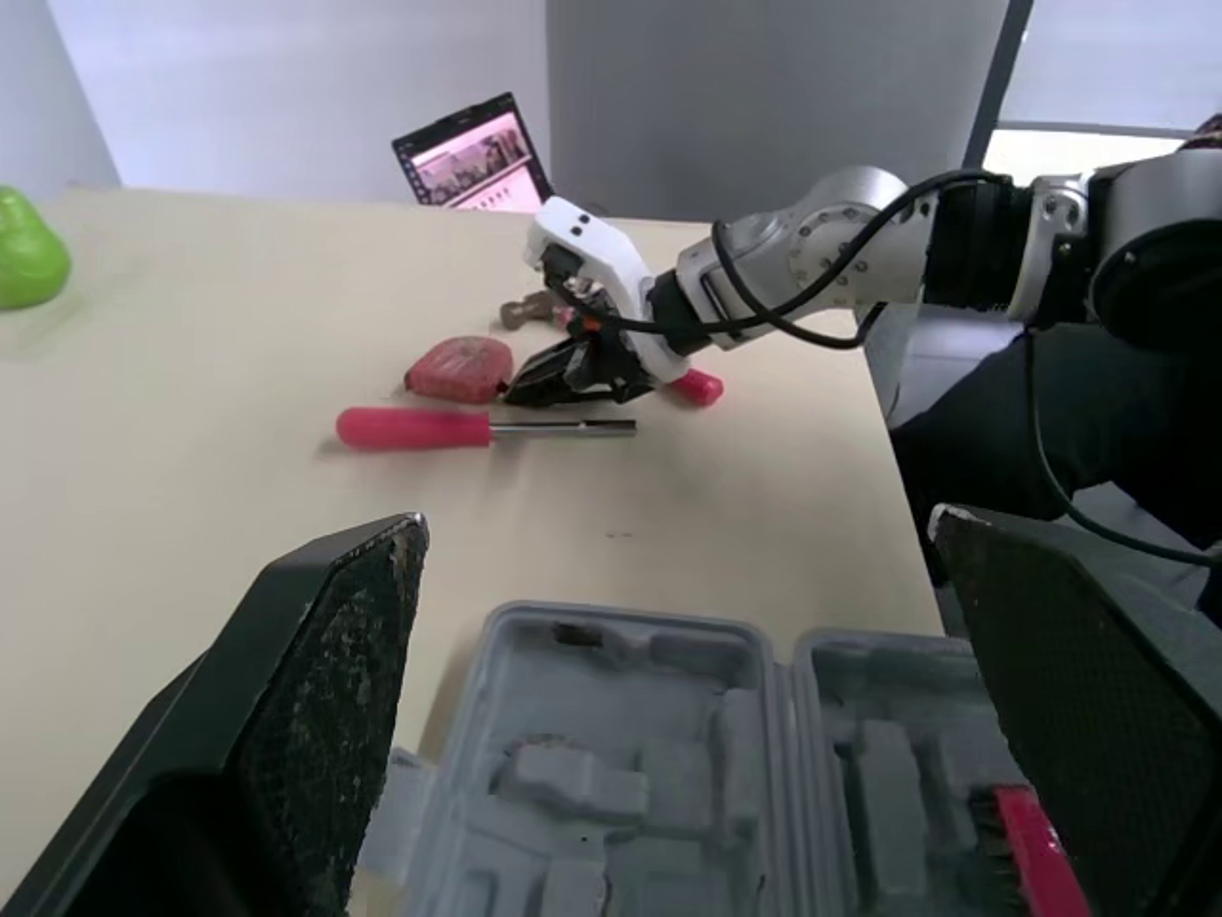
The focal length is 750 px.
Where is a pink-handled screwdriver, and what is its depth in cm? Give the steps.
Pixel: (363, 428)
Opposite edges: (337, 428), (634, 428)
Size in pixels = 634 - 337 = 297 px
Real size ≈ 17.2 cm
Depth = focal length × real size / size in pixels = 750 × 17.2 / 297 = 43.4 cm
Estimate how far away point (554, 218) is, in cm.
39.7
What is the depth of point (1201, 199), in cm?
27.8
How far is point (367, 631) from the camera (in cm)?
8.1
